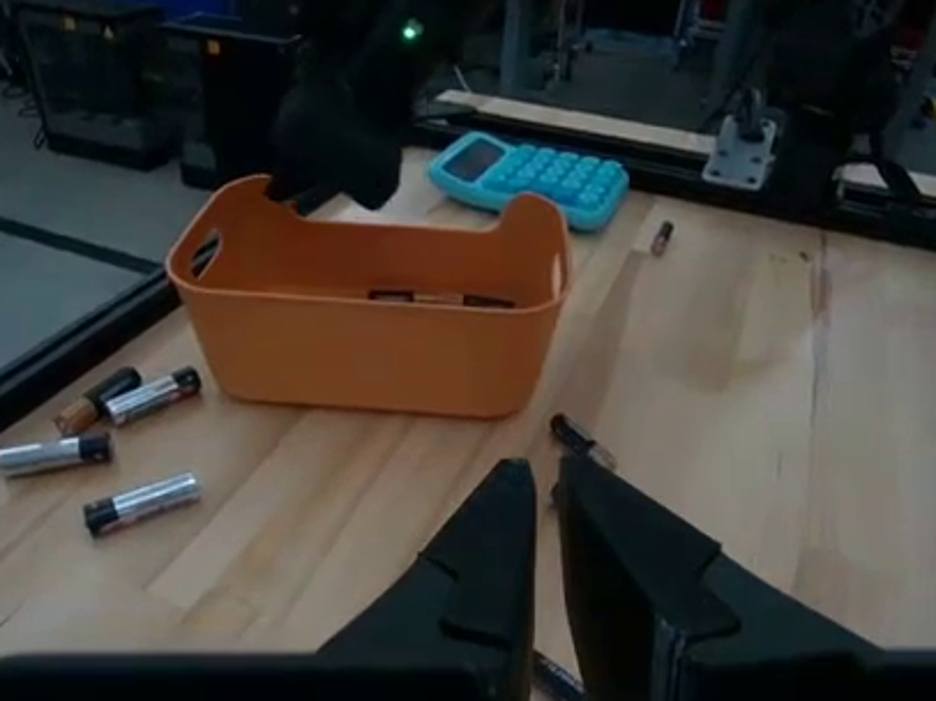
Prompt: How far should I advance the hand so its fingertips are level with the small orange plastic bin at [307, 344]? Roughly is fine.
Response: 26 cm

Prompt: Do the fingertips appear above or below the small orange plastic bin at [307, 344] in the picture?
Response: below

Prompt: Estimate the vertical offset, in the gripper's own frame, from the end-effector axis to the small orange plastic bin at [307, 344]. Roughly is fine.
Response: down 6 cm

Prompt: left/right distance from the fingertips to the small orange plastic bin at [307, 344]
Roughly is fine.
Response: left 9 cm

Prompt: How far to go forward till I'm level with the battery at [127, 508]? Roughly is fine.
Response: 19 cm

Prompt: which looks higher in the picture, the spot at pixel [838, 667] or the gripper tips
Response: the gripper tips

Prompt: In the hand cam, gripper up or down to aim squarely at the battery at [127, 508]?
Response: down

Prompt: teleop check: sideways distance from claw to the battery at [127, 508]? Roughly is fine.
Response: left 16 cm

